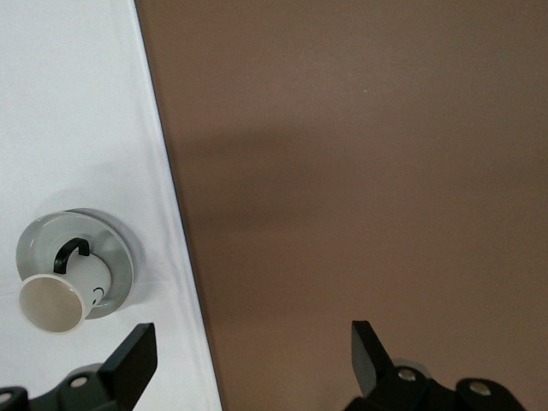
Input: what is distance between pixel (253, 149) and pixel (456, 38)
Measure in centimetres.
Output: About 30 centimeters
Input: Measure the straight-line distance from pixel (174, 221) to pixel (274, 330). Measure in centimetres.
Output: About 24 centimeters
Input: Where along the depth axis is pixel (282, 334), counting from the camera? Measure in centimetres.
Output: About 55 centimeters
Input: is the camera less than 100 centimeters away from pixel (412, 226)
Reply YES or NO.
Output: YES
Input: Tell which is farther away: pixel (456, 38) or pixel (174, 221).
Output: Pixel (174, 221)
